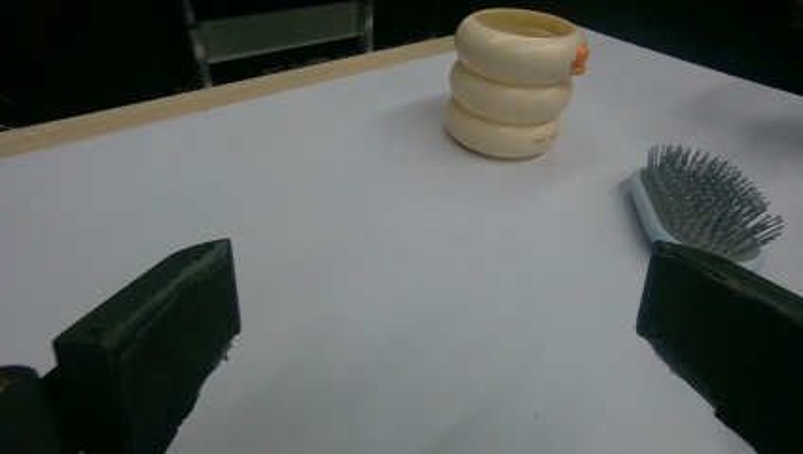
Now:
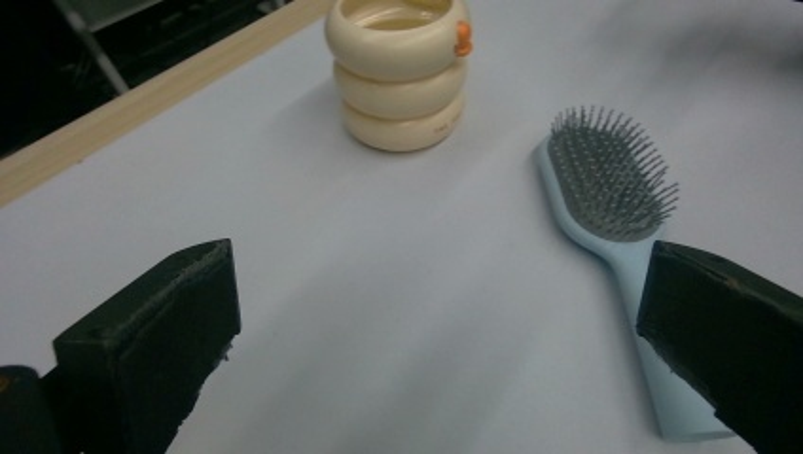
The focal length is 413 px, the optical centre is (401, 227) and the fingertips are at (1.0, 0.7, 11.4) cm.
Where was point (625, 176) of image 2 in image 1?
[724, 203]
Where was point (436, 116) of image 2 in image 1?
[536, 129]
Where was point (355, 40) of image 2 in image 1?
[484, 41]
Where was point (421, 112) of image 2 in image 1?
[525, 120]
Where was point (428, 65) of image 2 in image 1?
[544, 74]
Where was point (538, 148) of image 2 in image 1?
[630, 177]
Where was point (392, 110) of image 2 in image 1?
[500, 112]
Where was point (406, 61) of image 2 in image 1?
[526, 65]
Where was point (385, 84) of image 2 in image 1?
[500, 84]
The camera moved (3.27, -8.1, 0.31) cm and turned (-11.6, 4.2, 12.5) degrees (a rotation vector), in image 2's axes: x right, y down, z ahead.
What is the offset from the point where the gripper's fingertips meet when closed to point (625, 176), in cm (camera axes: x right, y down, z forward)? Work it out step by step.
Same point in image 1: (724, 203)
Lens distortion: small
With the camera's turn undone = (724, 203) rotated by (11.6, -4.2, -12.5) degrees = (671, 54)
Shift in y = 54 - 176 = -122 px
Pixels from centre = 54 - 227 = -173 px
Depth = (focal length × move down - pixels from centre × move ahead) / shift = (413 × (-8.1) - (-173) × 0.31) / (-122) = (-3345.3 - (-53.63)) / (-122) = -3291.67 / (-122) = 27.0 cm
Right of the camera ≈ 14.8 cm
Down from the camera ≈ -3.3 cm
From the fingertips = (right, down, depth) - fingertips = (14.8, -3.3, 27.0) - (1.0, 0.7, 11.4) = (13.8, -4.0, 15.6) cm
Between the fingers? no
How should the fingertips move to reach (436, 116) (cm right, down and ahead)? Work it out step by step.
Same point in image 1: (536, 129)
Lens distortion: small
With the camera's turn undone = (536, 129) rotated by (11.6, -4.2, -12.5) degrees = (478, 12)
Shift in y = 12 - 116 = -104 px
Pixels from centre = 12 - 227 = -215 px
Depth = (focal length × move down - pixels from centre × move ahead) / shift = (413 × (-8.1) - (-215) × 0.31) / (-104) = (-3345.3 - (-66.65)) / (-104) = -3278.65 / (-104) = 31.5 cm
Right of the camera = (x - centre x) × depth / focal length = (436 - 401) × 31.5 / 413 = 2.7 cm
Down from the camera = (y - centre y) × depth / focal length = (116 - 227) × 31.5 / 413 = -8.5 cm
From the fingertips = (right, down, depth) - fingertips = (2.7, -8.5, 31.5) - (1.0, 0.7, 11.4) = (1.7, -9.2, 20.1) cm
Between the fingers? no
